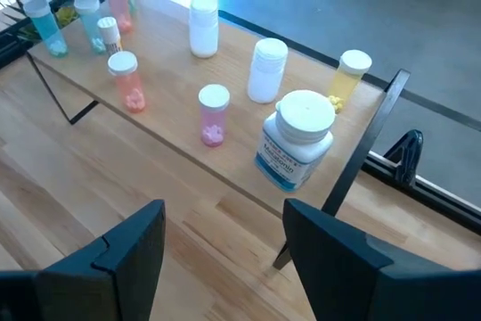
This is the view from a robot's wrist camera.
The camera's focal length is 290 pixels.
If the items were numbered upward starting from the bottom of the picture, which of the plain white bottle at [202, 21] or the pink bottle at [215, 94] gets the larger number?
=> the plain white bottle
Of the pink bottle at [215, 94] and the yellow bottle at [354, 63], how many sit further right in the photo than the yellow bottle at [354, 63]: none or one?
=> none
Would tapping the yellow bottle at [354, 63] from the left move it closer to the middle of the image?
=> no
